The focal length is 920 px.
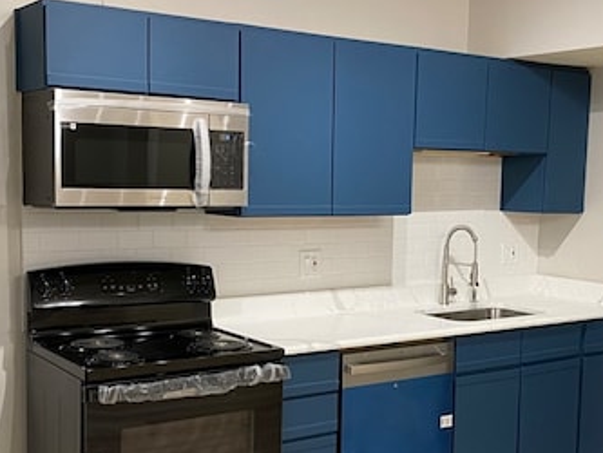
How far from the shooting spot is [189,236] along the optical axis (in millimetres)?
3824

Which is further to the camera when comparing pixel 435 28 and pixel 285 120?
pixel 435 28

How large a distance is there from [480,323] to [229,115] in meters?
1.45

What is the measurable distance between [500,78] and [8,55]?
7.34 ft

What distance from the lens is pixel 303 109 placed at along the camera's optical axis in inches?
148

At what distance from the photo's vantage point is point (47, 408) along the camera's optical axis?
326 centimetres

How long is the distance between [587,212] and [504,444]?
1.40 metres

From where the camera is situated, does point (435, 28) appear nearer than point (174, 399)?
No

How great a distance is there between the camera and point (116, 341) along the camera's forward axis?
11.2ft

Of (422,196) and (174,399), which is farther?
(422,196)

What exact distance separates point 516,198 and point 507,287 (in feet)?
1.65

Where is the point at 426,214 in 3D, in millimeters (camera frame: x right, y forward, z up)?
(627, 4582, 58)

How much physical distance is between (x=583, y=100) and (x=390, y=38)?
111cm

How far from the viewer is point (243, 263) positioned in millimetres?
3973

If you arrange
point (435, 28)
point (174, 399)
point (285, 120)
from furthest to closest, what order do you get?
point (435, 28) → point (285, 120) → point (174, 399)

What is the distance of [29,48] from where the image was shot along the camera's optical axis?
3300 mm

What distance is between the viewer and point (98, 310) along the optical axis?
138 inches

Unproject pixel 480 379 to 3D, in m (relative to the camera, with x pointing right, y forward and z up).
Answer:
(0.79, 3.99, -0.68)

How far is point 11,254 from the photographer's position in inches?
136

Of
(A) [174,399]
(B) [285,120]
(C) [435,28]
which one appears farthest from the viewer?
(C) [435,28]

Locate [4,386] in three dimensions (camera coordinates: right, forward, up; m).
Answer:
(-1.12, 3.48, -0.61)

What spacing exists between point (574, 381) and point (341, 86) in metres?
1.84

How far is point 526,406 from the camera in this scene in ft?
13.7
